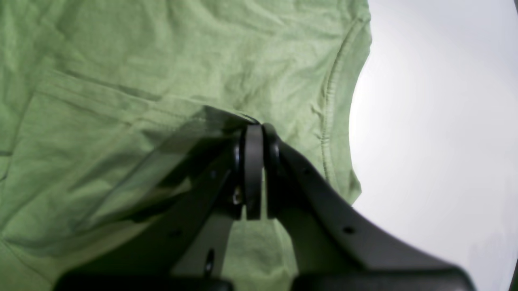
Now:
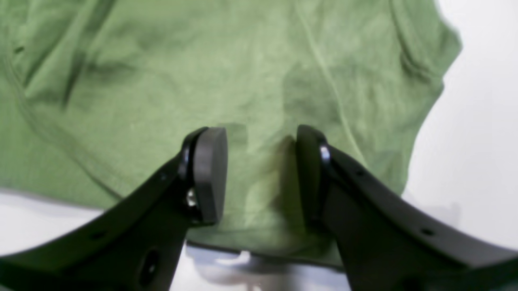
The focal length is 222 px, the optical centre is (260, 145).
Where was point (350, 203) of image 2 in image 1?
on the gripper
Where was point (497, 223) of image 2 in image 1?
out of view
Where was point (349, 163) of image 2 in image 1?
on the gripper
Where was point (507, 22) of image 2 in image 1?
[386, 156]
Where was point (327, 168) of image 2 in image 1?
on the gripper
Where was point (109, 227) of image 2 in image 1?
on the gripper
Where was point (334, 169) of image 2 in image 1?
on the gripper
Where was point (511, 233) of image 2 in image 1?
out of view
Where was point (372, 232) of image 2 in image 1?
on the gripper
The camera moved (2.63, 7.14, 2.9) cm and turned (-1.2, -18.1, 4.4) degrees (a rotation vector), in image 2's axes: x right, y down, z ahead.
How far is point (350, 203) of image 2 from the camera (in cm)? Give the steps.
Same point in image 1: it moves with the camera, so can't triangulate
Depth ≈ 7.3 cm
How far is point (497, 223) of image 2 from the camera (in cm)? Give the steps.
Same point in image 1: out of view, so can't triangulate
Depth ≈ 12.8 cm
